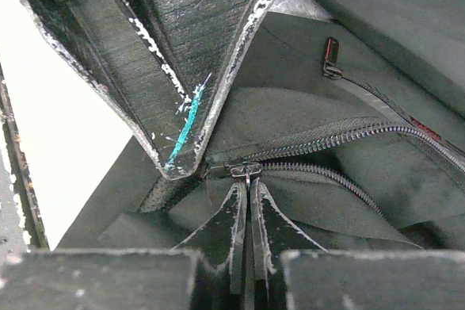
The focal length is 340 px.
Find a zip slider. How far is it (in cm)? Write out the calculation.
Location: (333, 72)
Endpoints: (332, 38), (332, 78)
Apparent span = 78 − 38 = 40 px
Actual span ≈ 2.8 cm
Distance = focal length × actual span / apparent span = 340 × 2.8 / 40 = 23.8 cm
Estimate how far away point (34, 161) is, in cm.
18.8
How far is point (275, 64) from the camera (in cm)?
22.4
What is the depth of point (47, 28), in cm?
8.8
